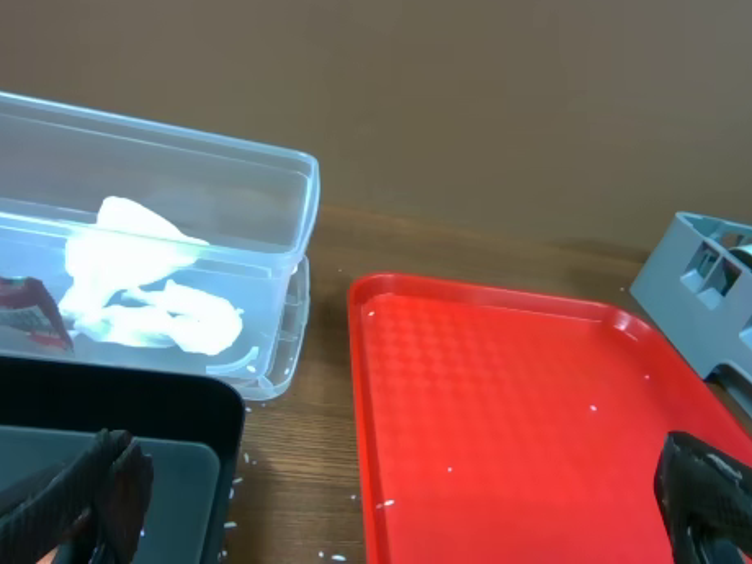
the red tray at column 527, row 391 approach depth from the fingertips: 25 centimeters
the black tray at column 30, row 407 approach depth from the fingertips: 14 centimeters
the black tray at column 30, row 407 left/right from fingers: left: 19 centimeters
the red tray at column 527, row 391 side-to-side offset from the gripper axis: right: 9 centimeters
